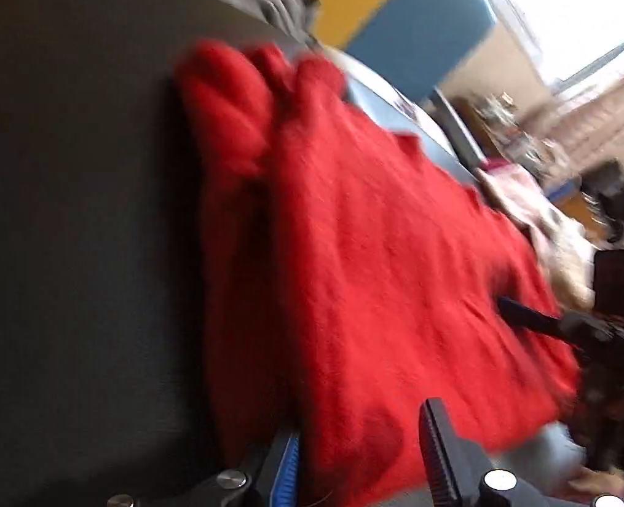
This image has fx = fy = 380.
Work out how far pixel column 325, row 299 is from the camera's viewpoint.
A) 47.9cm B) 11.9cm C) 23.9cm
B)
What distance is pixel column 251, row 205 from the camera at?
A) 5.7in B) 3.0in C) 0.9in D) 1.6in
A)
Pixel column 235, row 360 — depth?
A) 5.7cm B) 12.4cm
B)
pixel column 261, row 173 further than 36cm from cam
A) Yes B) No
B)
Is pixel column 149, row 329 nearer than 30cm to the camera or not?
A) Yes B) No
A)
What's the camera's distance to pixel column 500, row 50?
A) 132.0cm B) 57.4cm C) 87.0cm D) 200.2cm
A)
